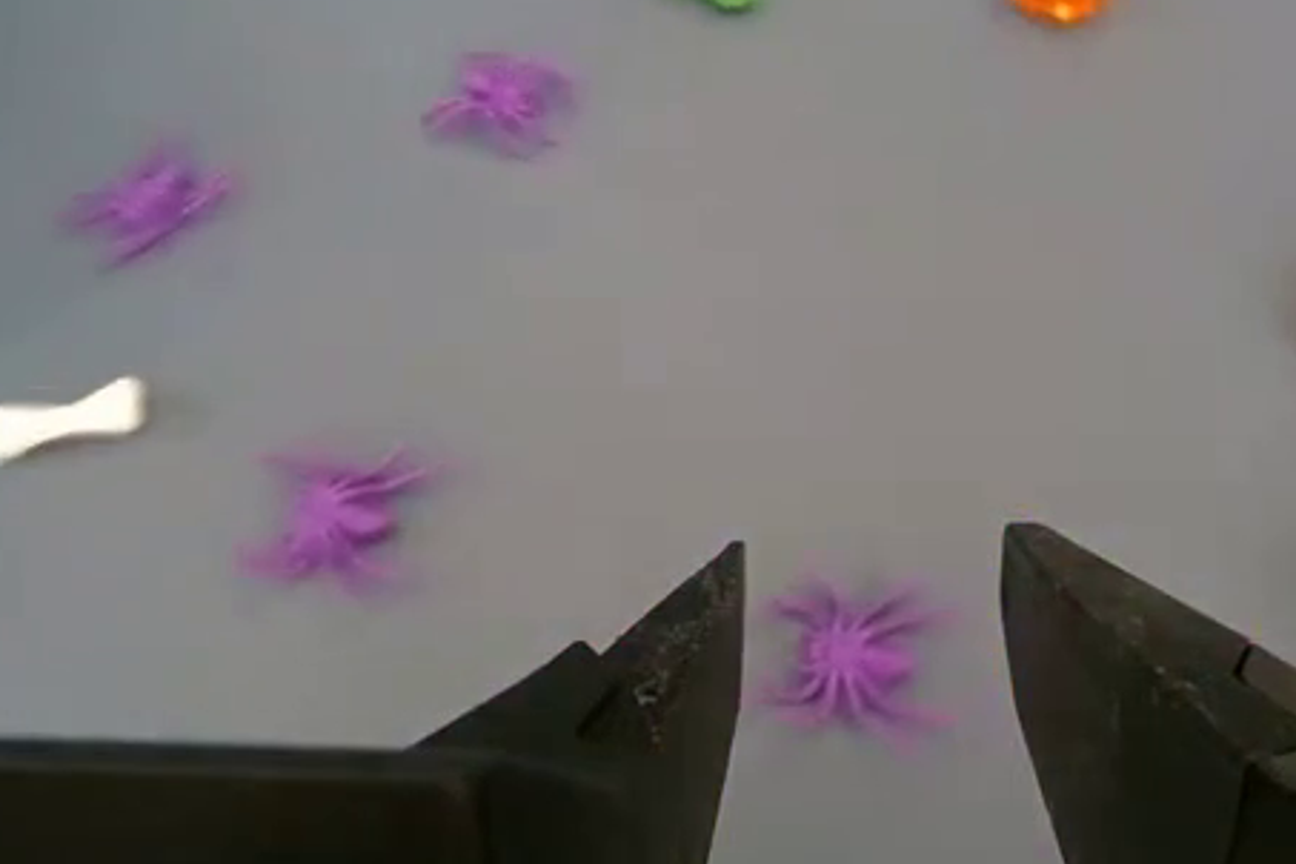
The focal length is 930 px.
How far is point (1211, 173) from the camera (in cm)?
19.5
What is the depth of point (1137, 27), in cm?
21.5
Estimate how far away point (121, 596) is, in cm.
15.0
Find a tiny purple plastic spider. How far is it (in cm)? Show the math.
Pixel: (851, 673)
Edges: (856, 727), (860, 604)
Span in pixels = √((860 - 856)² + (727 - 604)²) = 123 px
Actual span ≈ 1.9 cm
Distance from the camera = focal length · actual span / span in pixels = 930 · 1.9 / 123 = 14.4 cm
